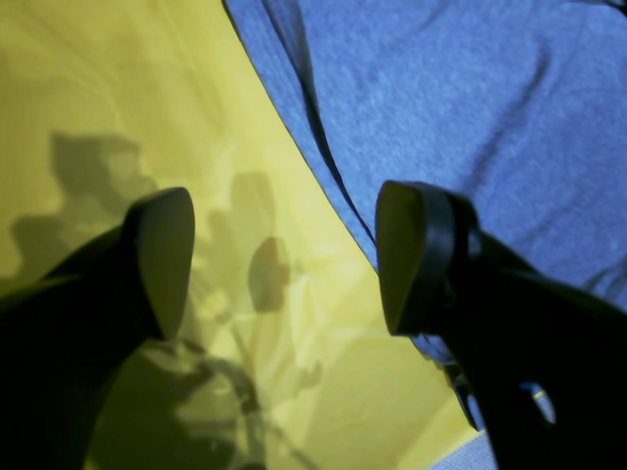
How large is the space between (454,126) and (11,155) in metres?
0.260

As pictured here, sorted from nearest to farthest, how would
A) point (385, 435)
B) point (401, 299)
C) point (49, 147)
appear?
1. point (401, 299)
2. point (49, 147)
3. point (385, 435)

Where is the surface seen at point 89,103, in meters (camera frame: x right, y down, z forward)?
(-0.114, -0.067, 0.173)

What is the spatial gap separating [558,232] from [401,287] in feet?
0.840

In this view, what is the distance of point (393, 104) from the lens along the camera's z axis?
0.232m

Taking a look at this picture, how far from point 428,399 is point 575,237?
0.172 metres

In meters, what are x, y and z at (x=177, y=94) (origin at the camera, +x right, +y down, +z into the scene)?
(-0.073, -0.075, 0.187)

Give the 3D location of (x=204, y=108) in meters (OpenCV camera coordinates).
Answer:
(-0.060, -0.069, 0.192)

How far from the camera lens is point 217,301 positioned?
0.197 metres

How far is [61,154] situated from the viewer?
170 millimetres

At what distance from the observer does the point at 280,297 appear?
209 mm

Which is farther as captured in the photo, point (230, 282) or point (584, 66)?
point (584, 66)

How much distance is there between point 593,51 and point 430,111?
16.0 centimetres

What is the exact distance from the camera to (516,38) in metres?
0.262

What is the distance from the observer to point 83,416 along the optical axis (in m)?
0.066

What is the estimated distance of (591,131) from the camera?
290 millimetres

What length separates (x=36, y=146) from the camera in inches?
6.53

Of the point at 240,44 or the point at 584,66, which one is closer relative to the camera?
the point at 240,44

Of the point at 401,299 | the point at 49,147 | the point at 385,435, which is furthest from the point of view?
the point at 385,435

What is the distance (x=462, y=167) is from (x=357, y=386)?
16.4 cm

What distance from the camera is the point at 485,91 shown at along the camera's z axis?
0.256 metres

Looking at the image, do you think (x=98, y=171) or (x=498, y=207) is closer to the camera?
(x=98, y=171)

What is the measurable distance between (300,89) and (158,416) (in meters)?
0.205
